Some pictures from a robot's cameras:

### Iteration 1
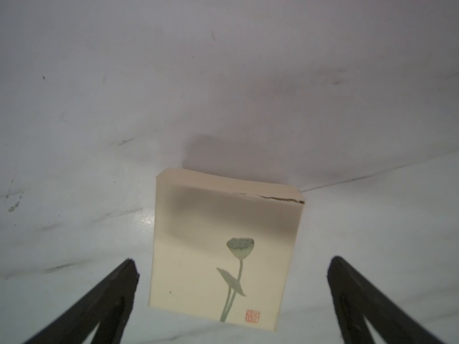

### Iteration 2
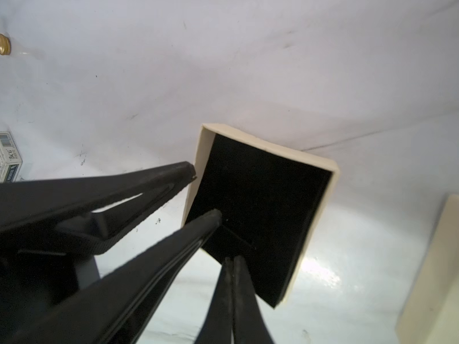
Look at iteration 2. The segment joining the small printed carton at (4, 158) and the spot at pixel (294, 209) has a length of 0.477 m.
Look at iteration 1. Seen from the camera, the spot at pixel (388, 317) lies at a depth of 0.064 m.
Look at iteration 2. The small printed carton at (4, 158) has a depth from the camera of 0.330 m.
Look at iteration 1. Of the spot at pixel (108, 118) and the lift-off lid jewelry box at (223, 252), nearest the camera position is the lift-off lid jewelry box at (223, 252).
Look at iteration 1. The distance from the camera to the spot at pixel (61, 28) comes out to 0.136 m.
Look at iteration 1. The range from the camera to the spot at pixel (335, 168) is 0.145 m.
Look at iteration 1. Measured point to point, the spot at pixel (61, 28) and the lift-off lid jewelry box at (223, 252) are 0.186 m apart.
